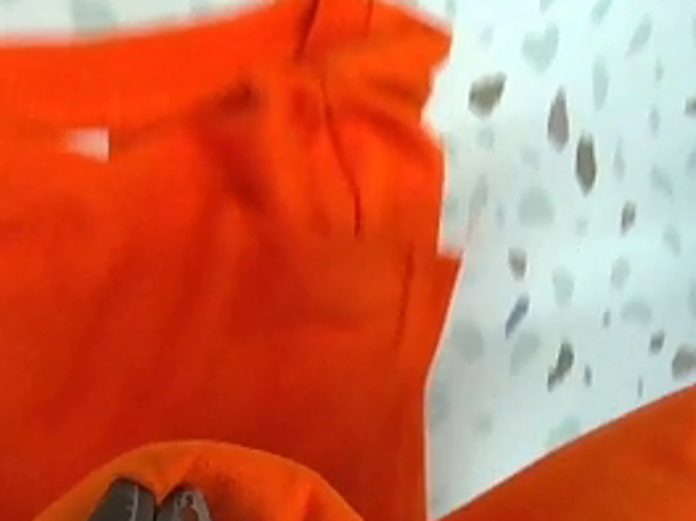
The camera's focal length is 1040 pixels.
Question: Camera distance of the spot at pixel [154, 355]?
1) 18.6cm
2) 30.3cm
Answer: 2)

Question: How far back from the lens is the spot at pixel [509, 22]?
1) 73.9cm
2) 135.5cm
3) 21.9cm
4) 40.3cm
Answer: 4)

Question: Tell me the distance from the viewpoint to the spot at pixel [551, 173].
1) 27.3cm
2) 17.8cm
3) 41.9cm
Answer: 3)

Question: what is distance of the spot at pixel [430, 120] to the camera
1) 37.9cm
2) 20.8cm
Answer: 1)

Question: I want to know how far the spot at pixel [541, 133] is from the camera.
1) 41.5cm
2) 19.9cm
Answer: 1)

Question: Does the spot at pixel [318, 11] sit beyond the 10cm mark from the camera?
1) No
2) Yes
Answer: 2)

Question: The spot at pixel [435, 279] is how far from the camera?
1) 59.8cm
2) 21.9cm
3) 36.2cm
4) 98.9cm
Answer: 3)

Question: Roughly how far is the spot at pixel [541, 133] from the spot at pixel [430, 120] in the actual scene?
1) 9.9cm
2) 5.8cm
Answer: 2)

